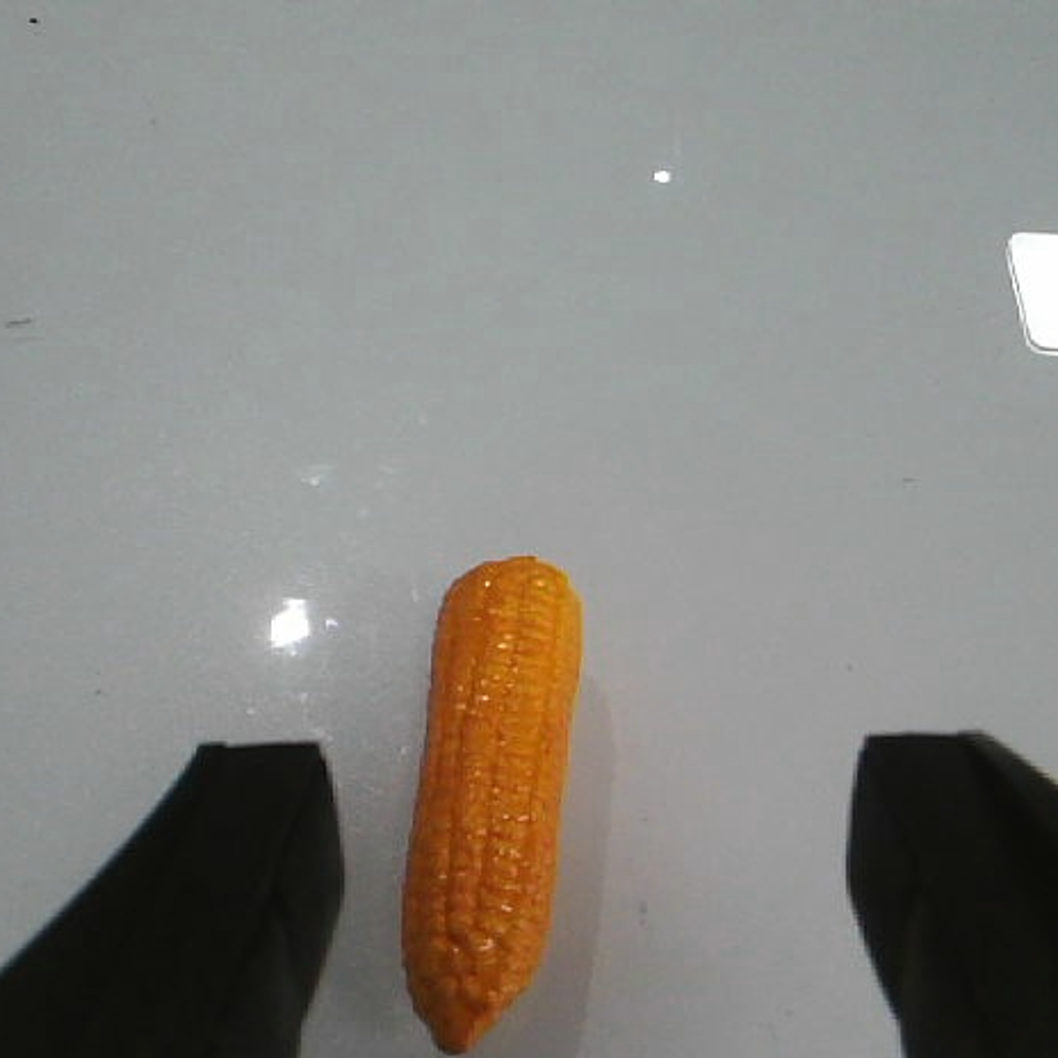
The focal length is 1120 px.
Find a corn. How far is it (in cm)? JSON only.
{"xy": [507, 648], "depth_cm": 31.9}
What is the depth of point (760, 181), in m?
0.513
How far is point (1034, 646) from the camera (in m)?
0.373
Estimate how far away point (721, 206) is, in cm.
50.3
